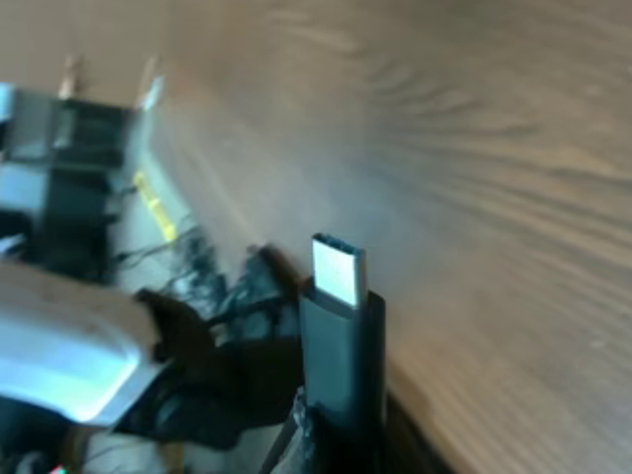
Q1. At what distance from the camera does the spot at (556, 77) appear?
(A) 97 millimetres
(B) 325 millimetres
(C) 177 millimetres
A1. B

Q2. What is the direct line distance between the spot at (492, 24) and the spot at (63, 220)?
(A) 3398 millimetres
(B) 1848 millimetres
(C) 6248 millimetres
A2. A

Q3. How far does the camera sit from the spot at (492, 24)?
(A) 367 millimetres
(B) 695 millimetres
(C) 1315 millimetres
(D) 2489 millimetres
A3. A

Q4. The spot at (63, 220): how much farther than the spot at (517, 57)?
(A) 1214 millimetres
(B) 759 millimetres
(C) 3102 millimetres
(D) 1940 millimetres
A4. C

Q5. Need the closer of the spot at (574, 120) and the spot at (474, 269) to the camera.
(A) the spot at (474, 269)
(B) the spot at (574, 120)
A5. B

